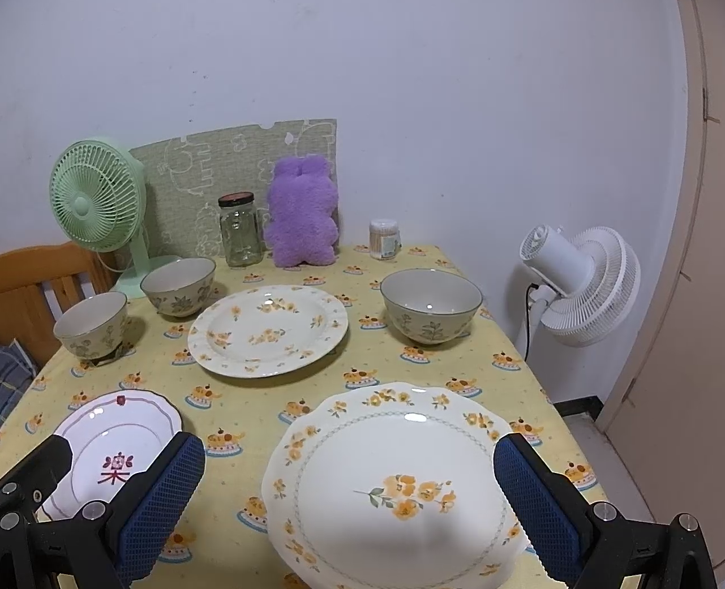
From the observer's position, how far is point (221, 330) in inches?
17.47

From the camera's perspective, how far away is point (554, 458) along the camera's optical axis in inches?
10.83

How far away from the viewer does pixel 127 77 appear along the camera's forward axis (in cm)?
52.0

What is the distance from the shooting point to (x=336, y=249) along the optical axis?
0.746 metres

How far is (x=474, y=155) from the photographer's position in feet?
2.332

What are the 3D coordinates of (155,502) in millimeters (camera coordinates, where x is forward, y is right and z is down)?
(64, -51, 50)

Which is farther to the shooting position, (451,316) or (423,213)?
(423,213)

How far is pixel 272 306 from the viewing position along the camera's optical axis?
50.0cm

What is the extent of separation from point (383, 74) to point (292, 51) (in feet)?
0.620

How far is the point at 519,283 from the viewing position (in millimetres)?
873

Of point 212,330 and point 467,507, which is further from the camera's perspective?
point 212,330

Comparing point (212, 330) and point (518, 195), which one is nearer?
point (212, 330)

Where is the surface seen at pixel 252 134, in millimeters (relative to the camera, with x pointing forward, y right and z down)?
(644, -220, -337)

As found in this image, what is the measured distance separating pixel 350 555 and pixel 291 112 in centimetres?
72.2

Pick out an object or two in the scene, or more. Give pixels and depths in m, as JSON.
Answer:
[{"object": "white fan", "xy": [580, 282], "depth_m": 0.641}]

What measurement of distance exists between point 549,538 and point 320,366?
1.172 feet

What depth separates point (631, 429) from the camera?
0.948 metres

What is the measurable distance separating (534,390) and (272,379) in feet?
1.010
